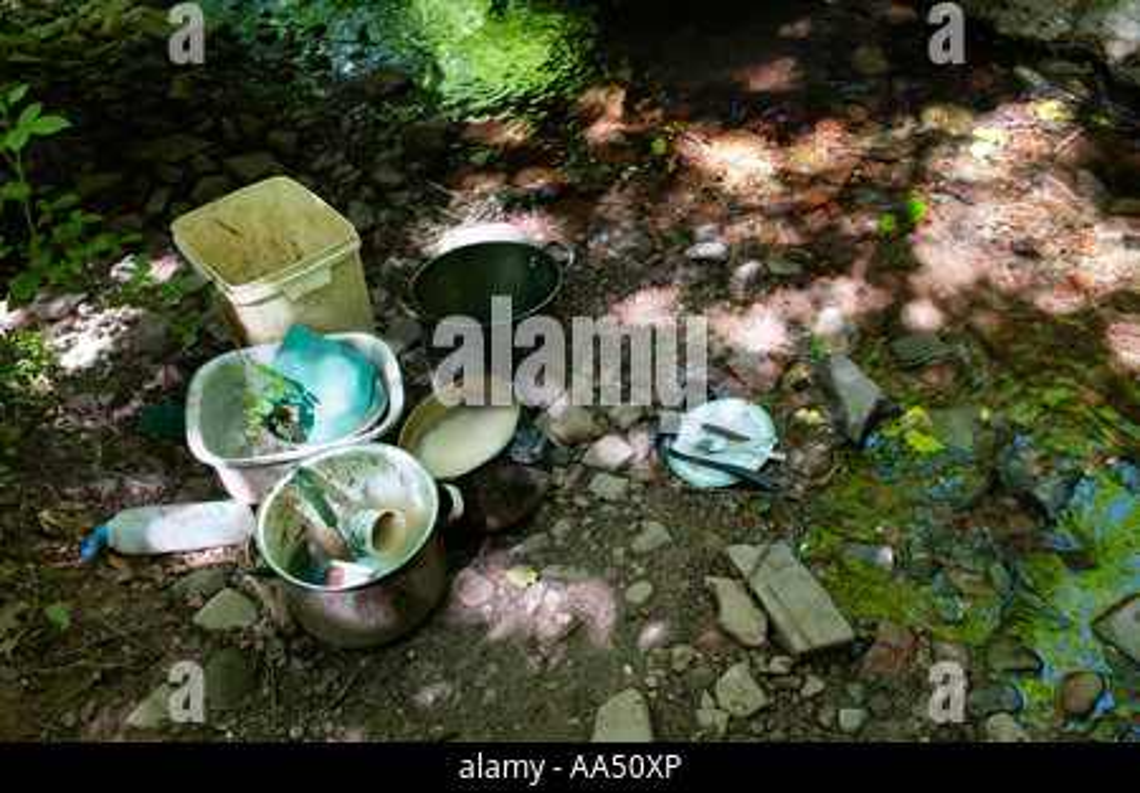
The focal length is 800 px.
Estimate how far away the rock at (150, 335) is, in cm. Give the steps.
Edges: (147, 312), (147, 351)
Physical size ~ 17.6 cm
Size in pixels = 351 - 312 = 39 px
Depth = focal length * physical size / size in pixels = 800 * 17.6 / 39 = 361.0 cm
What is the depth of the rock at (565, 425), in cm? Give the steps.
Edges: (535, 424), (595, 424)
Physical size ~ 24.1 cm
Size in pixels = 595 - 535 = 60 px
Depth = focal length * physical size / size in pixels = 800 * 24.1 / 60 = 321.3 cm
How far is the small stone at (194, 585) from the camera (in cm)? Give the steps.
Edges: (173, 598), (224, 572)
Physical size ~ 20.0 cm
Size in pixels = sqrt((224 - 173)**2 + (598 - 572)**2) = 57 px
Depth = focal length * physical size / size in pixels = 800 * 20.0 / 57 = 280.7 cm
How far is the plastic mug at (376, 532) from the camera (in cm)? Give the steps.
Edges: (338, 528), (406, 528)
Physical size ~ 22.3 cm
Size in pixels = 406 - 338 = 68 px
Depth = focal length * physical size / size in pixels = 800 * 22.3 / 68 = 262.4 cm
